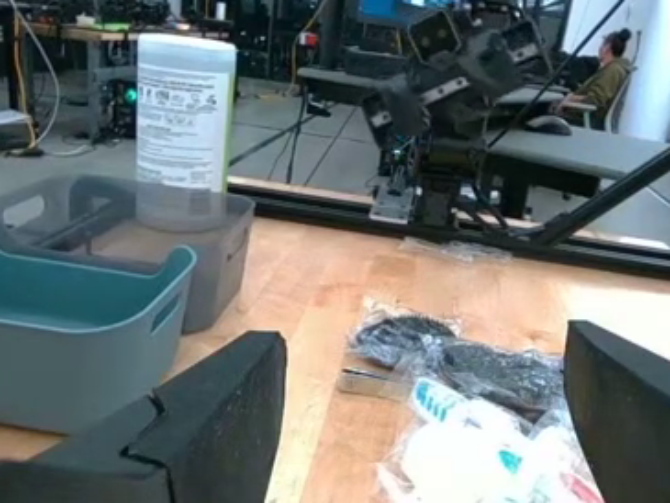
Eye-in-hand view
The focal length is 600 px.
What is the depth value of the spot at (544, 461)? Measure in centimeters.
32.2
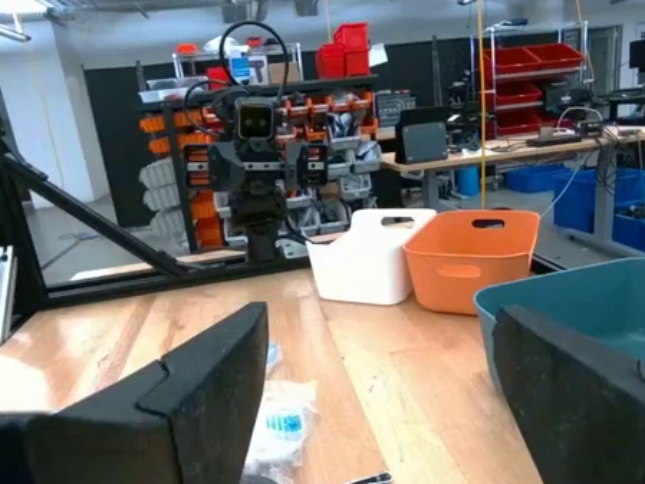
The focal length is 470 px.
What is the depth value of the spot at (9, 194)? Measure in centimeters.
66.2
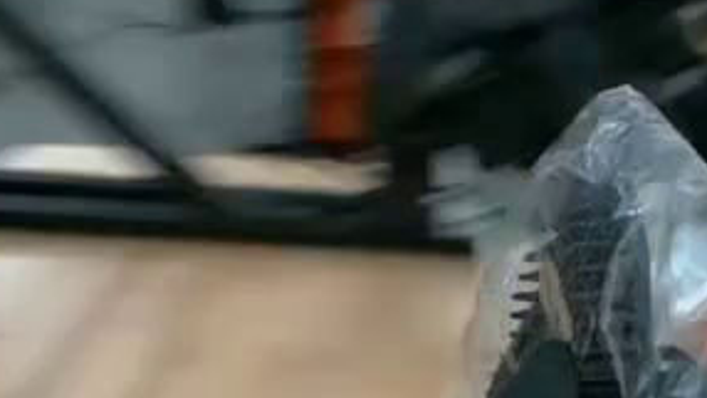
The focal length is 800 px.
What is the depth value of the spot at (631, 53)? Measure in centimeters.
29.7
